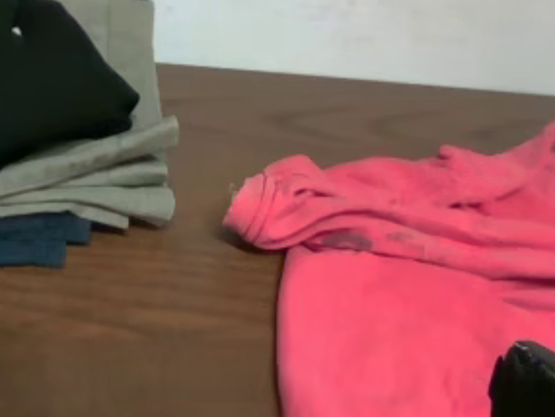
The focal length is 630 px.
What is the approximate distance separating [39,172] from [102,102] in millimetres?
55

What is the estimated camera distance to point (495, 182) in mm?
447

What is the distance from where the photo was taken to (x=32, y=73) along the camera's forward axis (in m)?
0.346

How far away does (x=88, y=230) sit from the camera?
36.4 cm

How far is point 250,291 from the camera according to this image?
1.208 feet

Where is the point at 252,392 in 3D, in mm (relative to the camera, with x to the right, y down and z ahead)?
(-13, 88, 312)

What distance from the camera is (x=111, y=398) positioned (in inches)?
11.40

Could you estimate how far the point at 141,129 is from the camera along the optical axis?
378mm

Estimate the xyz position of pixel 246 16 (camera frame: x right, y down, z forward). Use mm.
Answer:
(-30, -182, 588)

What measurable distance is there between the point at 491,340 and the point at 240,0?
14.48 inches

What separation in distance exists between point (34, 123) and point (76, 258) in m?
0.082

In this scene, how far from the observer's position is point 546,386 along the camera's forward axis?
0.295ft

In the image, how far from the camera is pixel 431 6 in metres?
0.624

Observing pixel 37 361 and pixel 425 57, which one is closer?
pixel 37 361

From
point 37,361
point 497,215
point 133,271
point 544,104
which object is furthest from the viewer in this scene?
point 544,104

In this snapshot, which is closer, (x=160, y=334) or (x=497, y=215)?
(x=160, y=334)

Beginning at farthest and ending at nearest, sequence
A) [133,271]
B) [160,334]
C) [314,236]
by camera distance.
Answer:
[314,236] → [133,271] → [160,334]

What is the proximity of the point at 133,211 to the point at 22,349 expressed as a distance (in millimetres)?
105

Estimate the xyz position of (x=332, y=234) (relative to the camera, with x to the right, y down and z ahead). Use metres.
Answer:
(0.032, 0.016, 0.403)

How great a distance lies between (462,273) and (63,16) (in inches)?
12.09

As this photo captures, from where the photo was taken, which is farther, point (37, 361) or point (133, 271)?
point (133, 271)

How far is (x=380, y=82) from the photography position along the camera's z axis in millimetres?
660

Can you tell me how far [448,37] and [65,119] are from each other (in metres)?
0.440
